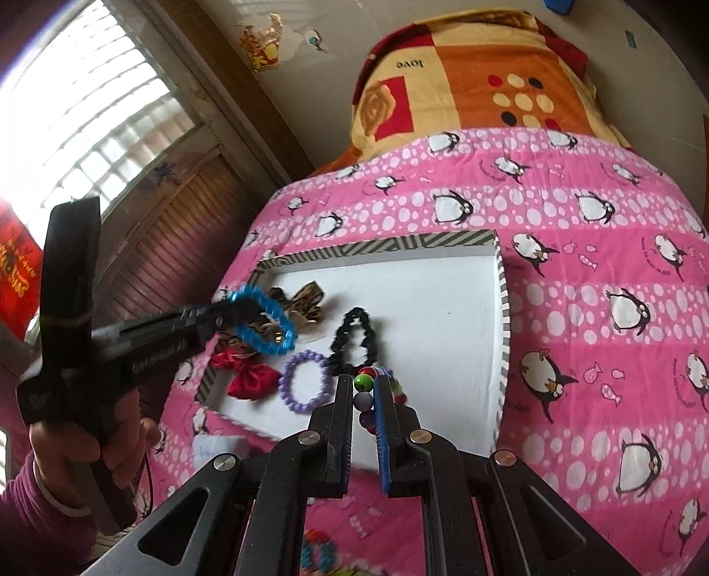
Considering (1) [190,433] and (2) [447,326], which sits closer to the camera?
(2) [447,326]

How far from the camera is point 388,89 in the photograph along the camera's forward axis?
1.313 ft

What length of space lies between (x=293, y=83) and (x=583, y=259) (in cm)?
80.0

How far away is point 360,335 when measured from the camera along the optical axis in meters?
0.280

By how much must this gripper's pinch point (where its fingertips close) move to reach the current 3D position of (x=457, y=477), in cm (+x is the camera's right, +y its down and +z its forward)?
(2.5, 0.7, -6.9)

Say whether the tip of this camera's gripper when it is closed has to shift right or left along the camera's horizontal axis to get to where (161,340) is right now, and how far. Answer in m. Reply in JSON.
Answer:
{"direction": "left", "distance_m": 0.090}

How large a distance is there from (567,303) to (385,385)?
0.205m

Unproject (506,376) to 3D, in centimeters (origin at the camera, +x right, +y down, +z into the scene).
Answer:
(10.0, 4.2, 16.1)

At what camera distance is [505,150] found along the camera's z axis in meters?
0.299

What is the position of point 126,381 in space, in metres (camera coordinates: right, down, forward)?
(-0.101, 0.029, 0.085)

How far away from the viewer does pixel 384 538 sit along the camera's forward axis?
0.161m

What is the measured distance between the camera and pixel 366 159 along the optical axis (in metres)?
0.501

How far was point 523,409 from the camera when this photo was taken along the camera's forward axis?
0.176 meters

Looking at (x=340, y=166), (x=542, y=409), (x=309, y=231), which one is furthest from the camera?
(x=340, y=166)

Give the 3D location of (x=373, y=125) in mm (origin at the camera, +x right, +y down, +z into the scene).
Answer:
(33, -370, 440)

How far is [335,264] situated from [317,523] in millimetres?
297

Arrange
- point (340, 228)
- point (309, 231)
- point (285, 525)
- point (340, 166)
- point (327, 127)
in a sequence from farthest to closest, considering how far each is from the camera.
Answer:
1. point (327, 127)
2. point (340, 166)
3. point (309, 231)
4. point (340, 228)
5. point (285, 525)

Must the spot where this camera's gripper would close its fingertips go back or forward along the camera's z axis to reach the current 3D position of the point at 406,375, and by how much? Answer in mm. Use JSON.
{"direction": "forward", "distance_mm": 105}

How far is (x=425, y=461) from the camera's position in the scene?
71 millimetres

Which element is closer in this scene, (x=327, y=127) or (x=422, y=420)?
(x=422, y=420)

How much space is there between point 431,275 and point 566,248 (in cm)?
15.8

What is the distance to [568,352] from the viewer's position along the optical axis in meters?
0.179

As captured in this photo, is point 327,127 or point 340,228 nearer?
point 340,228

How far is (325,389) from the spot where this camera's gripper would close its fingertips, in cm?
13.6

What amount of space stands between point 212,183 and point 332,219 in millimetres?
389

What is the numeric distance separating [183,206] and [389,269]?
51.2 cm

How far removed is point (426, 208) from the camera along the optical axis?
1.096ft
